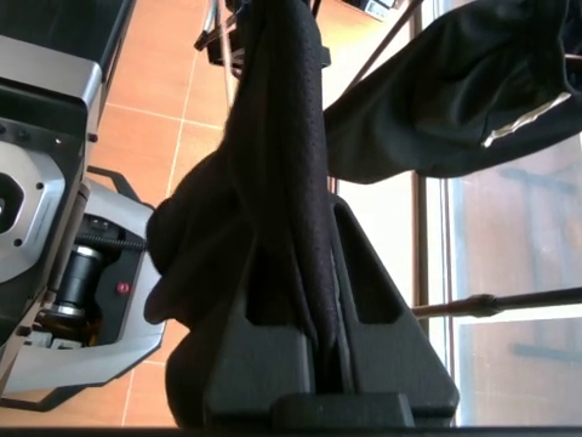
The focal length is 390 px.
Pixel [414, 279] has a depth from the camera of 1.5 m.
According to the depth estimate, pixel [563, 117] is 0.6 m from the camera.
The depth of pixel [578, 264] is 1.1 m.
